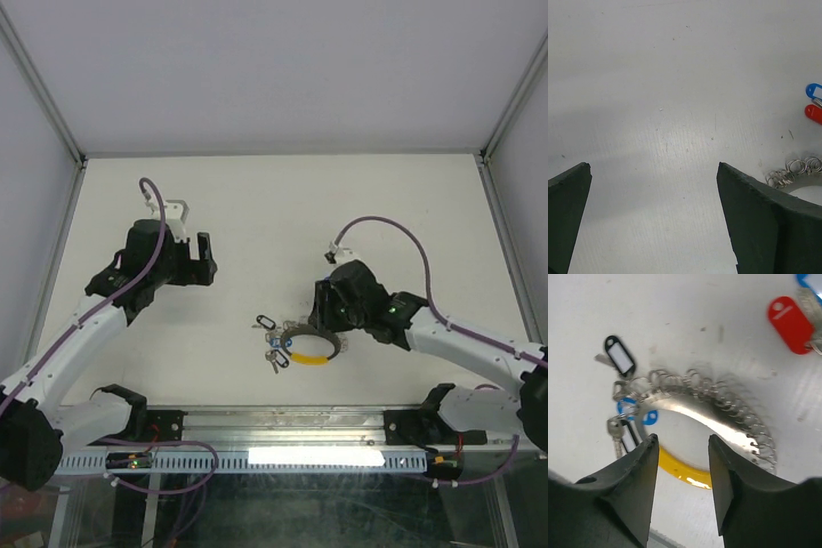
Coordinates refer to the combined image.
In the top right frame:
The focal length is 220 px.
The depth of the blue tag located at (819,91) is 338 mm.
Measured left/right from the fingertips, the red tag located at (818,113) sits 247 mm to the right.
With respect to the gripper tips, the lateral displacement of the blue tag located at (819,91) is 250 mm to the right.
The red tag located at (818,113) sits 337 mm from the camera.
